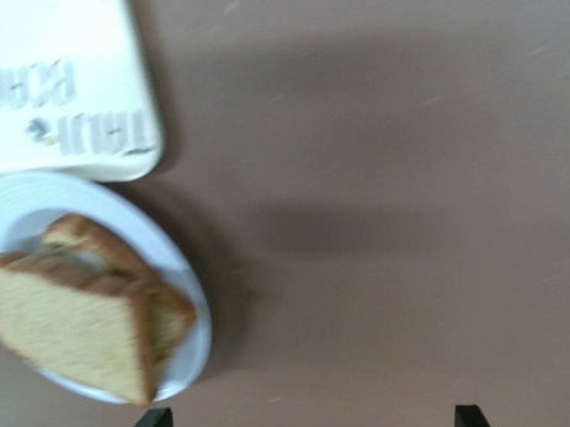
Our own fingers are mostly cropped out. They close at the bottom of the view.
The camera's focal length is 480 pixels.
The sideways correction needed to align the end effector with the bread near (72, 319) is 18.6 cm to the left.
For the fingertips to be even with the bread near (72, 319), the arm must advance 17.8 cm.
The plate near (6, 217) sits 36.7 cm from the camera.
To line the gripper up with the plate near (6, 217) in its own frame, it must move 5.4 cm up.
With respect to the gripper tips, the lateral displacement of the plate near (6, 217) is 25.2 cm to the left.
